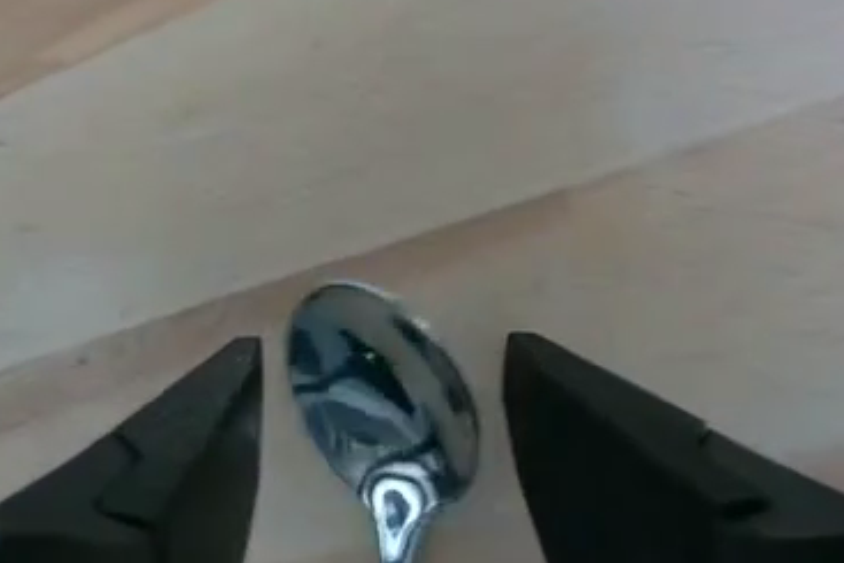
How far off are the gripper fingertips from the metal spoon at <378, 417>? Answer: 0.8 cm.
